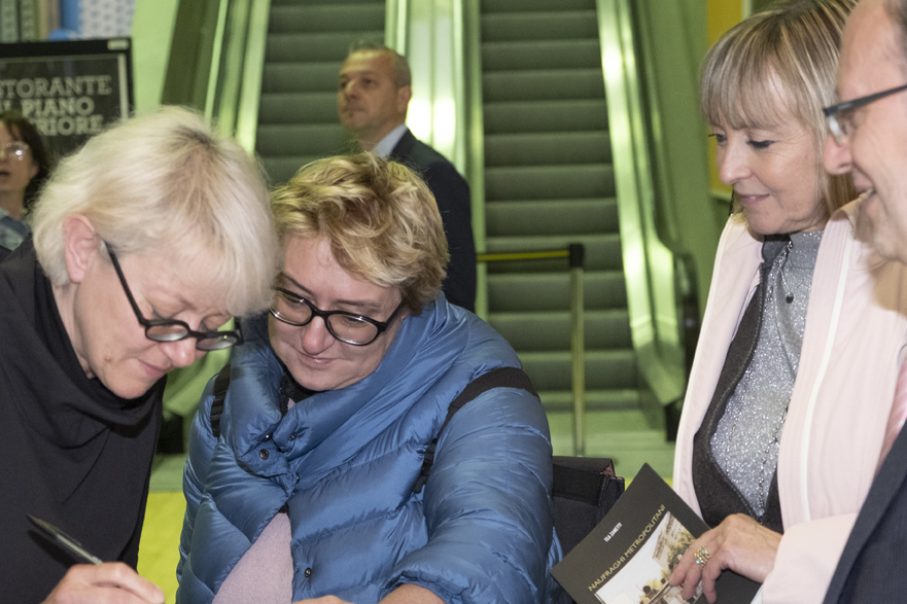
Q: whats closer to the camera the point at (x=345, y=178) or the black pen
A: The black pen.
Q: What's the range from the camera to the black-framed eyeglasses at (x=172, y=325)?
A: Approximately 1.44 m.
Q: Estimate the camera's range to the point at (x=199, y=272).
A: Approximately 1.42 m.
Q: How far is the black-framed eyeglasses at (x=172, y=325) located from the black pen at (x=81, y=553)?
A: Approximately 0.22 m.
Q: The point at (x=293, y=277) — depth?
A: Approximately 1.59 m.
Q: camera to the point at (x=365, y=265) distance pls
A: Approximately 1.56 m.
